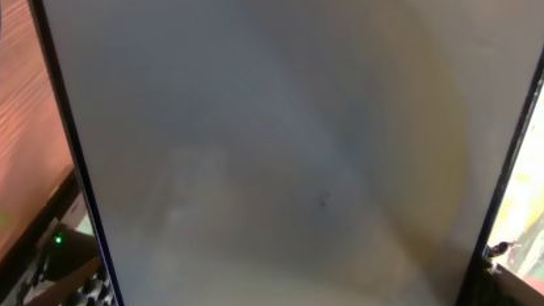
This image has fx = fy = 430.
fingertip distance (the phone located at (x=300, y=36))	5.7 cm.
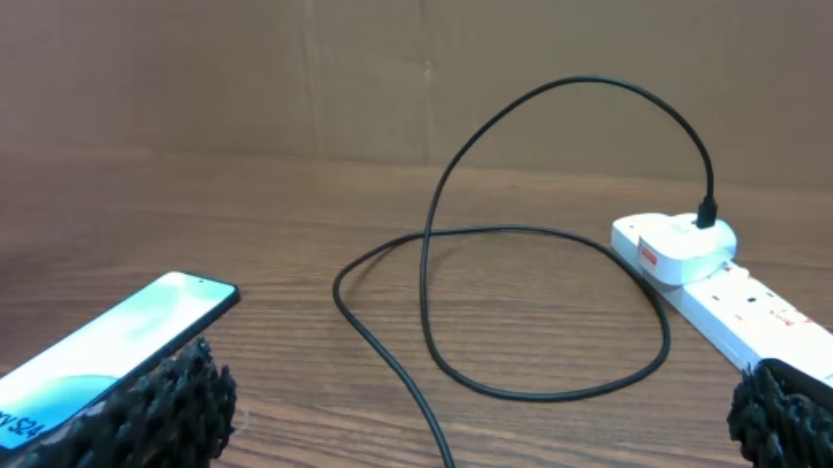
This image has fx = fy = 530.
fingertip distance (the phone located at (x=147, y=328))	37.0 cm.
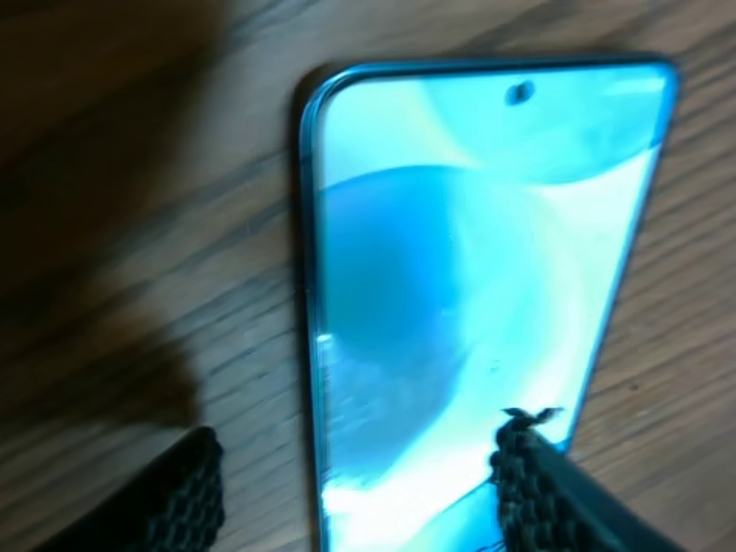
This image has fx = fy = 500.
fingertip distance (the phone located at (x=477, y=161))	6.0 cm.
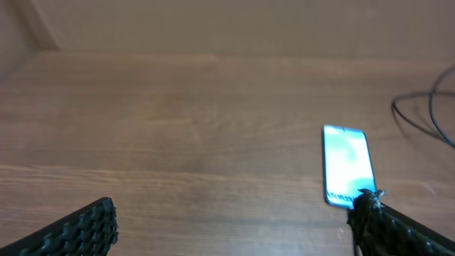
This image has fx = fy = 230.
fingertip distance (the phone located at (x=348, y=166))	34.6 cm.
